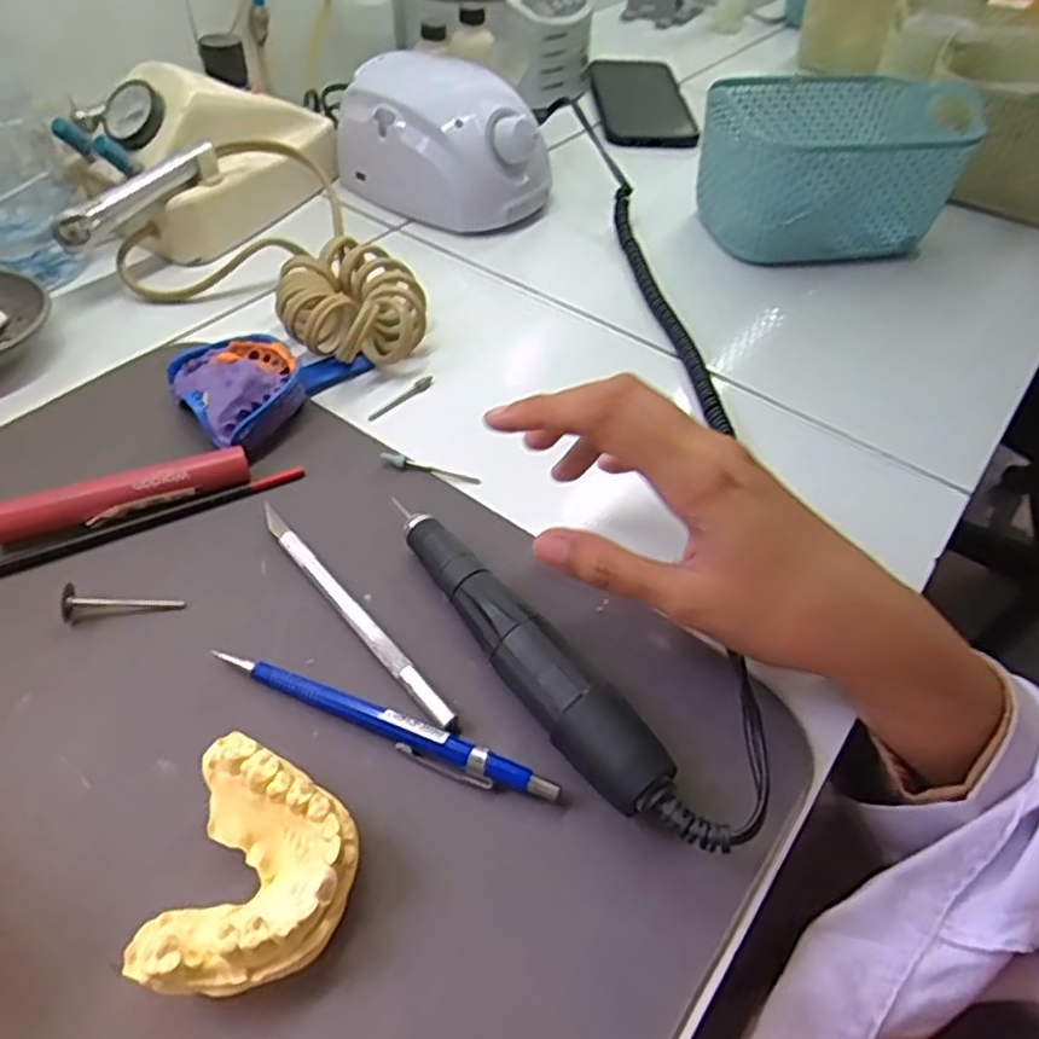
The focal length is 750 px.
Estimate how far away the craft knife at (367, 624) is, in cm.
30.6
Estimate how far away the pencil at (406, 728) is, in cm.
27.3
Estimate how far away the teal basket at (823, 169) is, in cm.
52.9
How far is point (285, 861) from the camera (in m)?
0.217
